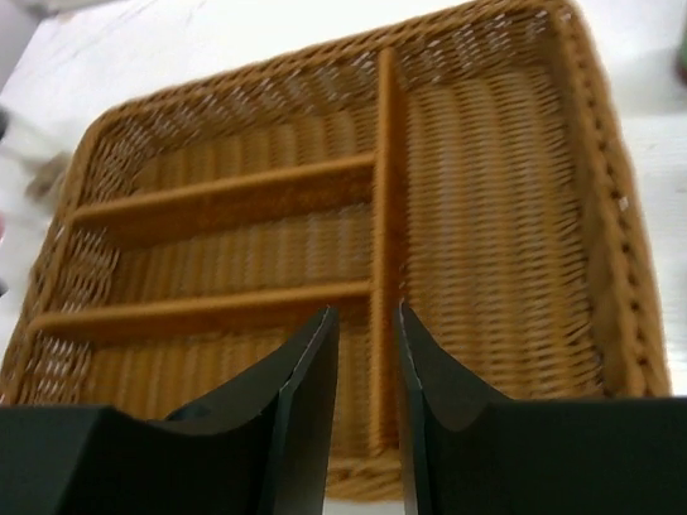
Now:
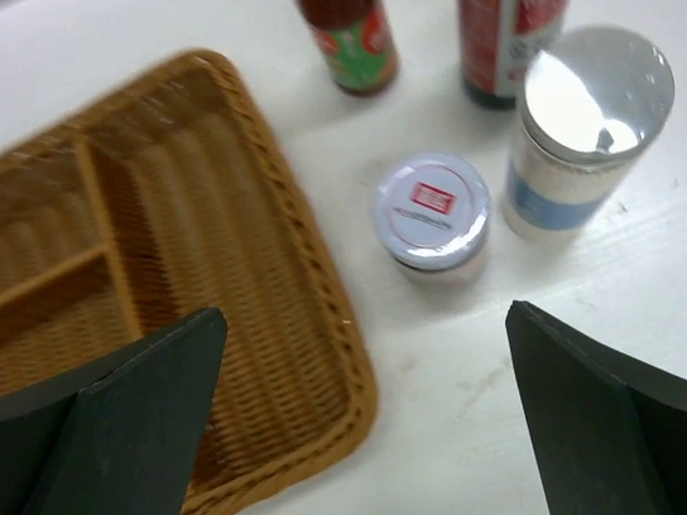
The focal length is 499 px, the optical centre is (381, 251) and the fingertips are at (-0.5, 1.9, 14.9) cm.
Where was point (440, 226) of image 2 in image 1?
out of view
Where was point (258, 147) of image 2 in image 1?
[584, 99]
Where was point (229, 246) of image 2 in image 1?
[486, 209]
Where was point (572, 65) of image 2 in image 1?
out of view
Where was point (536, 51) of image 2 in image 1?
out of view
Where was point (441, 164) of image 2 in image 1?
out of view
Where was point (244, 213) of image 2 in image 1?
[515, 179]
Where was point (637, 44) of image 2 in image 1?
out of view
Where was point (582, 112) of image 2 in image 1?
out of view
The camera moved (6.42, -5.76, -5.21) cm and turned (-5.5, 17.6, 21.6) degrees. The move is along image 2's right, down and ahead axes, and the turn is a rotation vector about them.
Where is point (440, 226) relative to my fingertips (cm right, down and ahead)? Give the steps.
Match in image 1: out of view, so can't triangulate
Depth ≈ 25.2 cm
Right of the camera = (x - centre x) · depth / focal length = (440 - 381) · 25.2 / 499 = 3.0 cm
Down from the camera = (y - centre y) · depth / focal length = (226 - 251) · 25.2 / 499 = -1.3 cm
Offset = (right, down, depth) - fingertips = (3.0, -1.3, 25.2) - (-0.5, 1.9, 14.9) = (3.5, -3.2, 10.3) cm
Is that point where the fingertips would close? no
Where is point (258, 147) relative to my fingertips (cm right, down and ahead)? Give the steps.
Match in image 1: (584, 99)
Lens distortion: small
Corrected for the turn = (584, 99) rotated by (5.5, -17.6, -21.6) degrees = (352, 20)
Shift in y = 20 - 147 = -127 px
Pixels from centre = 20 - 251 = -231 px
Depth = (focal length · move down - pixels from centre · move ahead) / shift = (499 · (-5.76) - (-231) · (-5.21)) / (-127) = (-2874.24 - 1203.51) / (-127) = -4077.75 / (-127) = 32.1 cm
Right of the camera = (x - centre x) · depth / focal length = (258 - 381) · 32.1 / 499 = -7.9 cm
Down from the camera = (y - centre y) · depth / focal length = (147 - 251) · 32.1 / 499 = -6.7 cm
Offset = (right, down, depth) - fingertips = (-7.9, -6.7, 32.1) - (-0.5, 1.9, 14.9) = (-7.4, -8.6, 17.2) cm
Is that point where the fingertips would close? no
